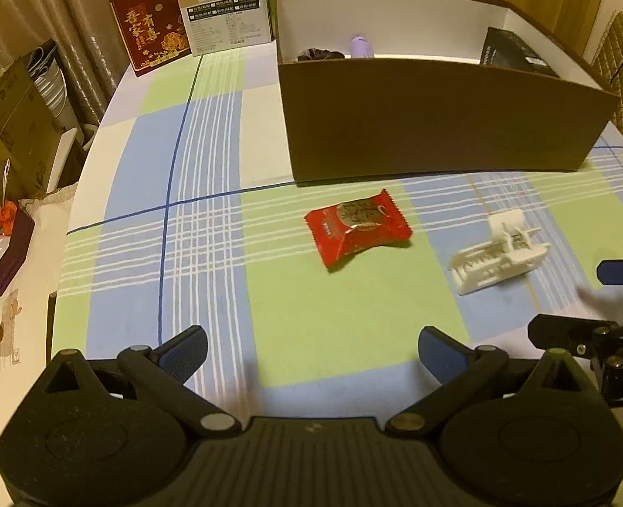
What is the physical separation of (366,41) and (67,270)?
1.462 ft

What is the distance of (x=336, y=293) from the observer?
230 mm

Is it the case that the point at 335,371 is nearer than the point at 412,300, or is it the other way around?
the point at 335,371

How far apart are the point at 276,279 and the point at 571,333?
19.5cm

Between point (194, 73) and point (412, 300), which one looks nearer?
point (412, 300)

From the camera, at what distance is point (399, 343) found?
20.8 centimetres

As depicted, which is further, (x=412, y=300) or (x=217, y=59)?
(x=217, y=59)

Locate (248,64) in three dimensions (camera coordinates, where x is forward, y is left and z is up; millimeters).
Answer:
(399, 89, 266)

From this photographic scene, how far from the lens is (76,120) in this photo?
1116mm

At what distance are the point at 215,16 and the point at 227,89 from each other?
0.149 m

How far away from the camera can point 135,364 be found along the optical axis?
0.082 metres

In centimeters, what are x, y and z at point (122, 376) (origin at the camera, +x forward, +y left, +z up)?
(8.1, 5.7, -3.7)

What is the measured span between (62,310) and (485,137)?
408 mm

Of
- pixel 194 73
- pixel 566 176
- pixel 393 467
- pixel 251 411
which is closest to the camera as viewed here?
pixel 393 467

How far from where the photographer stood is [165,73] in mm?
410

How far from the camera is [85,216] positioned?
0.280 m

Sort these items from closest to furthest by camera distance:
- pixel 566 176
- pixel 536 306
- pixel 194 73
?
pixel 536 306 < pixel 566 176 < pixel 194 73

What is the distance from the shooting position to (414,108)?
0.704ft

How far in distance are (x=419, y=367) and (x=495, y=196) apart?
179mm

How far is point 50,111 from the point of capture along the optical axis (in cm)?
85.8

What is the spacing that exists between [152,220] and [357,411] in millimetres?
233

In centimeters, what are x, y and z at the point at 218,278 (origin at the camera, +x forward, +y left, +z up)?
(24.0, 7.1, -1.9)

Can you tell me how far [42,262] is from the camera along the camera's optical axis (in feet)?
1.893
